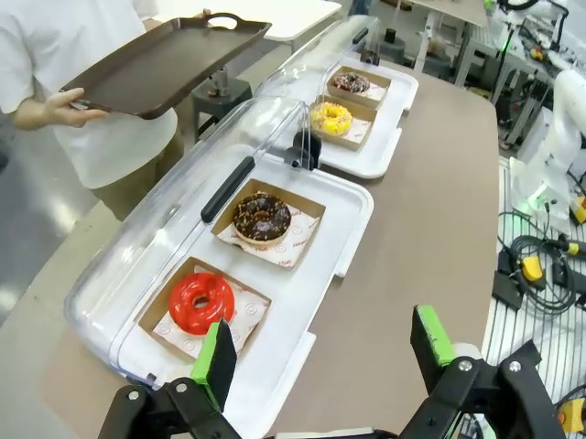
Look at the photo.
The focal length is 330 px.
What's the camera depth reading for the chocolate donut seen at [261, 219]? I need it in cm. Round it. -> 52
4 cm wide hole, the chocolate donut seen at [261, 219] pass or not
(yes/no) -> No.
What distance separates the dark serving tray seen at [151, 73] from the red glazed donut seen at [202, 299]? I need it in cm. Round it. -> 42
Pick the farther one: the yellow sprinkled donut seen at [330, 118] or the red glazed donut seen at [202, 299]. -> yellow sprinkled donut
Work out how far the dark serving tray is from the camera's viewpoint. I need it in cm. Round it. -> 53
